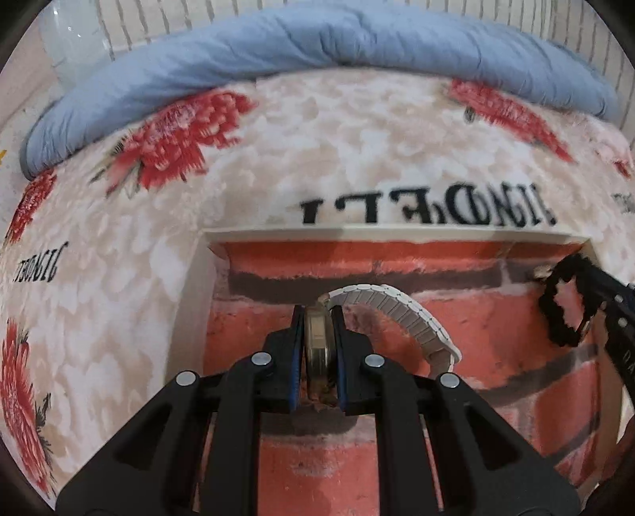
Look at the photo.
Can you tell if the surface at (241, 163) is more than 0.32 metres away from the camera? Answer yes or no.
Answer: no
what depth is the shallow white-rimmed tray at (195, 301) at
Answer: 0.126 metres
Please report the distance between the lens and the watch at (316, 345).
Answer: 0.082 metres
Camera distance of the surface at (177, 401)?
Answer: 0.050 metres
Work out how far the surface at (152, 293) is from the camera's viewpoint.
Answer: 0.149 metres
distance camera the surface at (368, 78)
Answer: 0.327 metres
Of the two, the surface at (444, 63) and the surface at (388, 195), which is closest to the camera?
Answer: the surface at (388, 195)
